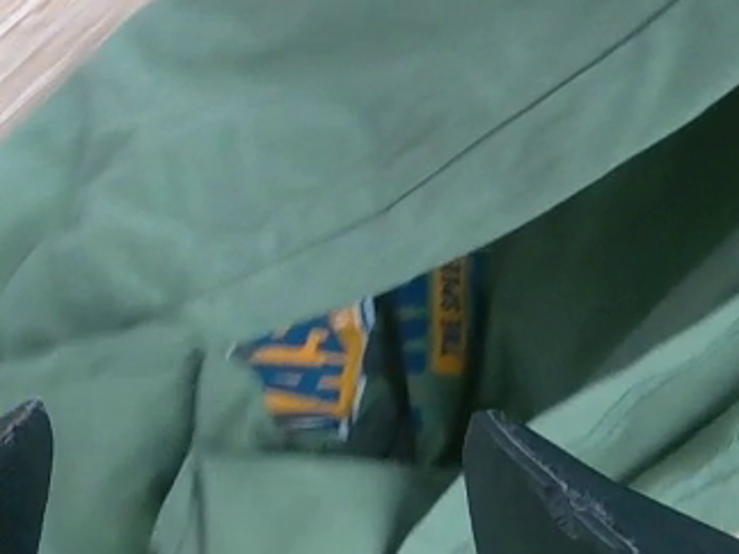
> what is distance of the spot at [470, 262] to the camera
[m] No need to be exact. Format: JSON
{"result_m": 0.31}
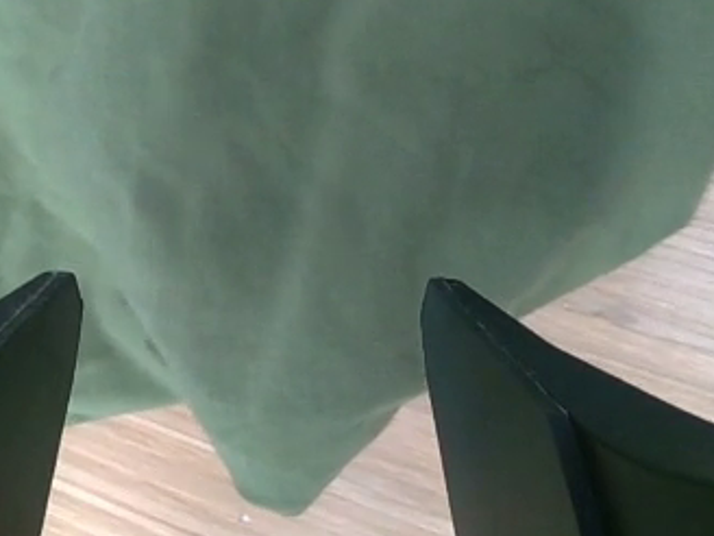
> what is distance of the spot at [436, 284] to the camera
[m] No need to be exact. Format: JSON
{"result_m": 0.15}
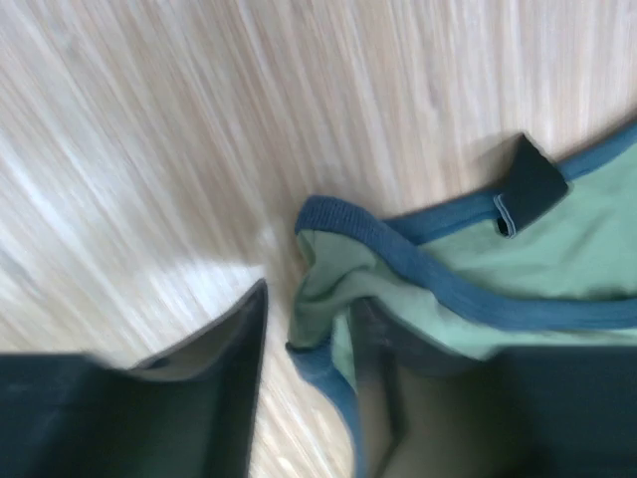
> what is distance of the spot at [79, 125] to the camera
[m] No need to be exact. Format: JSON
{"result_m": 0.12}
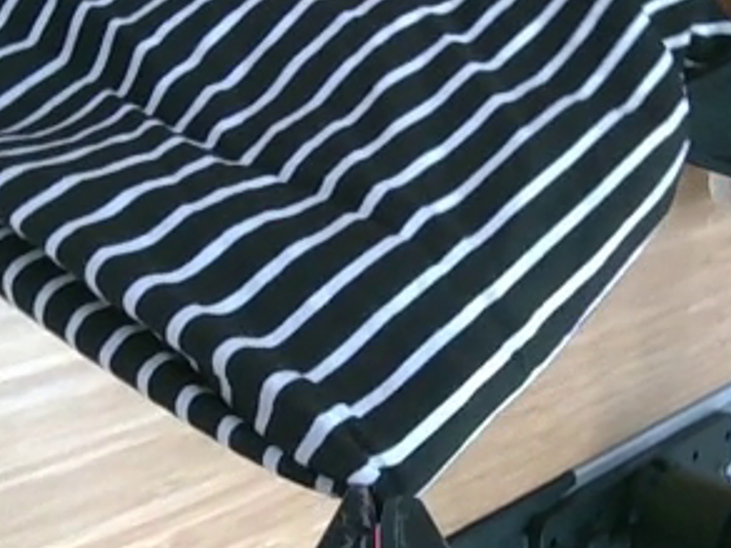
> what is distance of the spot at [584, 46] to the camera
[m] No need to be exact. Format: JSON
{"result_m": 0.22}
